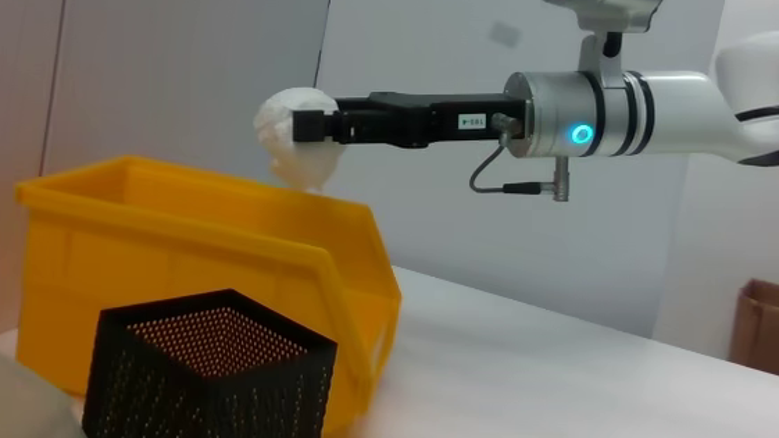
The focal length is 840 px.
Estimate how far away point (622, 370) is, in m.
0.693
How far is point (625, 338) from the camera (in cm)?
77.5
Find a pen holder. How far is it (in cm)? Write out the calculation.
Pixel: (185, 388)
Opposite edges: (90, 372), (331, 372)
Size in the image = 331 - 90 = 241 px
Actual size: about 9.6 cm
Depth = focal length * actual size / size in the image = 840 * 9.6 / 241 = 33.5 cm
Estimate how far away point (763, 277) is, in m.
2.403
